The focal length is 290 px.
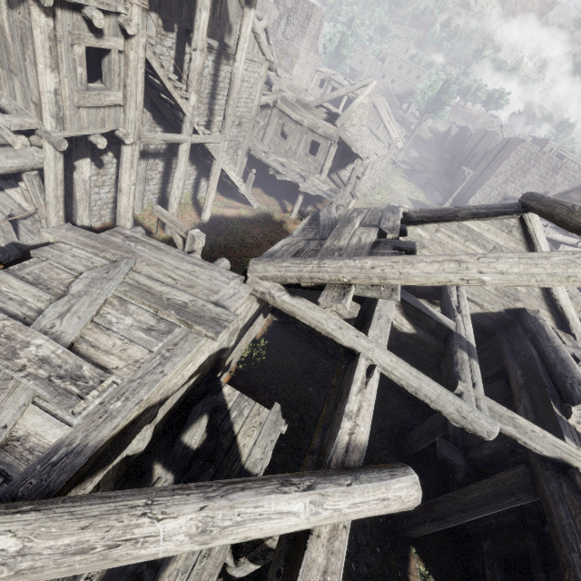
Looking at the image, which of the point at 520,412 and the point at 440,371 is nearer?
the point at 520,412

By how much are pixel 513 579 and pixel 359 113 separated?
24.2m

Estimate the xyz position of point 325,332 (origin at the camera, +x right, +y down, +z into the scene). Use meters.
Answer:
(0.61, 0.73, 5.04)

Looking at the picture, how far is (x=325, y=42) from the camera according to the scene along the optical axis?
55250 mm

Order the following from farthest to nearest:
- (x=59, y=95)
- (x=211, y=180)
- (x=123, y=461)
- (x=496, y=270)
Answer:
(x=211, y=180) > (x=59, y=95) > (x=123, y=461) > (x=496, y=270)

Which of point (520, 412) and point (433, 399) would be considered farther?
point (520, 412)

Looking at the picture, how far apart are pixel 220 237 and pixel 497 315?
471 inches

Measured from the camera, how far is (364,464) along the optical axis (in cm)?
932

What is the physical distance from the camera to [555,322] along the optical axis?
814cm

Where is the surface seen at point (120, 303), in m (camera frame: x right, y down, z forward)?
(-2.30, 0.18, 3.92)

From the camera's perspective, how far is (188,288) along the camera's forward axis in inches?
174

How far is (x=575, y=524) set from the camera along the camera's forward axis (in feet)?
14.4

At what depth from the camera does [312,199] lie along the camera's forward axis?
20.8 meters

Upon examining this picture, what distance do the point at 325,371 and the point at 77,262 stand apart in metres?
9.16

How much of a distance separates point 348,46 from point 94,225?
64.6 m

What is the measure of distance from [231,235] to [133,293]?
1190 centimetres

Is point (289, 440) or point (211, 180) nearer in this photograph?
point (289, 440)

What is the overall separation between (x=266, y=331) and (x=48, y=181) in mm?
8334

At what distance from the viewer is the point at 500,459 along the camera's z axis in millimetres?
6730

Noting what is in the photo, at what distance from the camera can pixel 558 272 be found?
3.45 m

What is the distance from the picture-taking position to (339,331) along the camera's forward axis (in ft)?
16.3

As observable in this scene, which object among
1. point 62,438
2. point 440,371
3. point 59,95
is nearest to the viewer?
point 62,438

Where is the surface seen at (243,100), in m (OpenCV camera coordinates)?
(-2.53, -10.31, 15.75)
